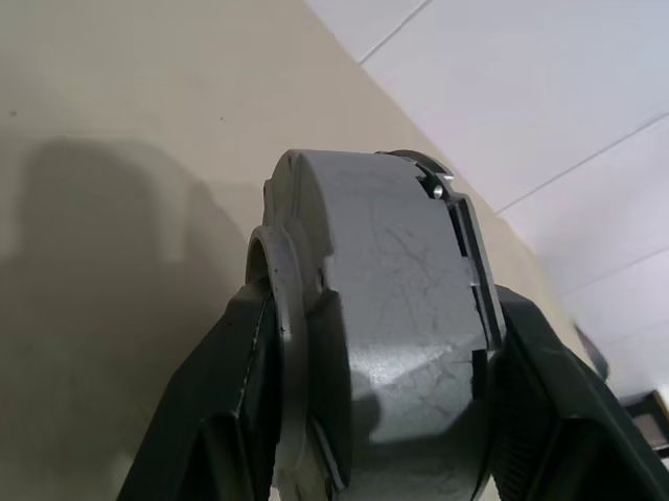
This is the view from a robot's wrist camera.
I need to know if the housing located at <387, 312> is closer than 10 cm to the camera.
Yes.
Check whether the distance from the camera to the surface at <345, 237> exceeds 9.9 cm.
No.
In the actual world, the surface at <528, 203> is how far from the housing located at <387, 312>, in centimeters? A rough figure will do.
About 72 cm.
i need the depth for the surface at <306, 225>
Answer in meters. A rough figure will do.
About 0.08 m.
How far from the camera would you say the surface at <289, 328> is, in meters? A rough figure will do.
About 0.07 m.
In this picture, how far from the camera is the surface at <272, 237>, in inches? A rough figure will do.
About 3 in.
